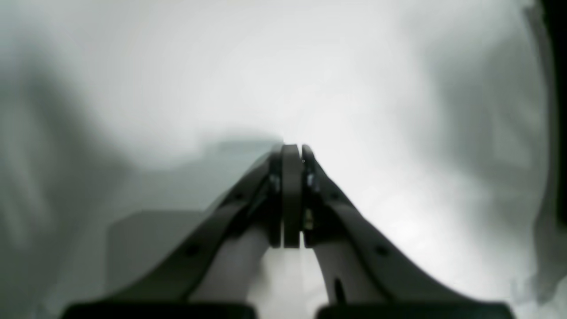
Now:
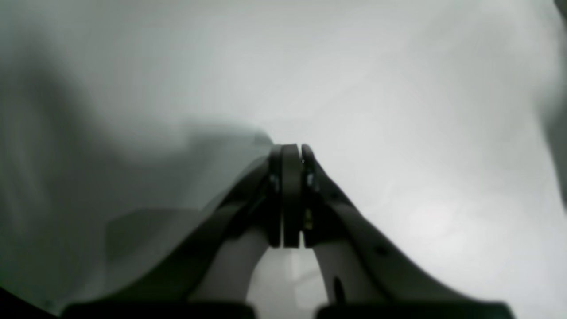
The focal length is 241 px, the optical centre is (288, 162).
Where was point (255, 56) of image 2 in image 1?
[159, 111]
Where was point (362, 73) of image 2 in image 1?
[282, 119]
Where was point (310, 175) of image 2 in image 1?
on the gripper
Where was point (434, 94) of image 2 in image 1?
[365, 134]
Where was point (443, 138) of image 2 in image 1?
[378, 181]
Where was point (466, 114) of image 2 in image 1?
[402, 152]
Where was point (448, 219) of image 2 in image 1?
hidden
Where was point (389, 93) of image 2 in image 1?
[314, 138]
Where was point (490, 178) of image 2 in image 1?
[432, 218]
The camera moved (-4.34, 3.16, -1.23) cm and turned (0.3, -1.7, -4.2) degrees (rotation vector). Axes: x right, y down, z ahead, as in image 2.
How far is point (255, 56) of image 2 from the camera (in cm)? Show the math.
In image 1: (159, 111)
Lens distortion: small
Without the rotation = (159, 111) rotated by (-0.3, 1.7, 4.2) degrees = (172, 104)
Parallax in x = 172 − 255 = -83 px
Pixels from centre = 172 − 288 = -116 px
Depth = (focal length × move right − pixels from centre × move ahead) / parallax = (241 × (-4.34) − (-116) × (-1.23)) / (-83) = (-1045.94 − 142.68) / (-83) = -1188.62 / (-83) = 14.3 cm
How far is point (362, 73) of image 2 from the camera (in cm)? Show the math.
In image 1: (282, 119)
Lens distortion: small
Without the rotation = (282, 119) rotated by (-0.3, 1.7, 4.2) degrees = (292, 120)
Parallax in x = 292 − 362 = -70 px
Pixels from centre = 292 − 288 = 4 px
Depth = (focal length × move right − pixels from centre × move ahead) / parallax = (241 × (-4.34) − 4 × (-1.23)) / (-70) = (-1045.94 − (-4.92)) / (-70) = -1041.02 / (-70) = 14.9 cm
